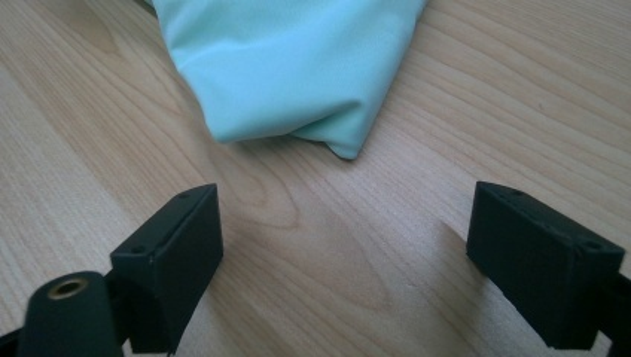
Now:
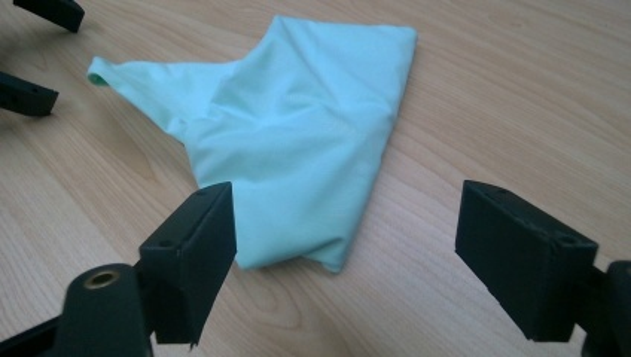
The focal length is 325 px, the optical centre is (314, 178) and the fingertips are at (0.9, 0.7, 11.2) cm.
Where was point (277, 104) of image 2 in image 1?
out of view
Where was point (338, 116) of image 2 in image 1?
out of view
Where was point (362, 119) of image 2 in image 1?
out of view
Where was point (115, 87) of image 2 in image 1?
out of view
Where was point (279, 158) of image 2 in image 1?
[274, 9]
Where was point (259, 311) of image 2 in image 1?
[241, 205]
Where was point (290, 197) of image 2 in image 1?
[287, 53]
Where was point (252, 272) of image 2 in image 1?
[231, 155]
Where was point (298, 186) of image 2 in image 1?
[298, 40]
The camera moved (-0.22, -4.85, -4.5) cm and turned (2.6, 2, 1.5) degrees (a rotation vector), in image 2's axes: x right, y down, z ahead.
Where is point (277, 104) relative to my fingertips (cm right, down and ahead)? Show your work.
Same point in image 1: out of view, so can't triangulate
Depth: about 19.1 cm
Right of the camera = (x - centre x) * depth / focal length = (277 - 314) * 19.1 / 325 = -2.2 cm
Down from the camera = (y - centre y) * depth / focal length = (104 - 178) * 19.1 / 325 = -4.3 cm
From the fingertips = (right, down, depth) - fingertips = (-2.2, -4.3, 19.1) - (0.9, 0.7, 11.2) = (-3.1, -5.0, 7.9) cm
Between the fingers? no
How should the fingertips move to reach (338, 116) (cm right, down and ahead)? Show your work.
Same point in image 1: out of view, so can't triangulate
Depth: about 18.3 cm
Right of the camera = (x - centre x) * depth / focal length = (338 - 314) * 18.3 / 325 = 1.4 cm
Down from the camera = (y - centre y) * depth / focal length = (116 - 178) * 18.3 / 325 = -3.5 cm
From the fingertips = (right, down, depth) - fingertips = (1.4, -3.5, 18.3) - (0.9, 0.7, 11.2) = (0.5, -4.2, 7.1) cm
Between the fingers? no
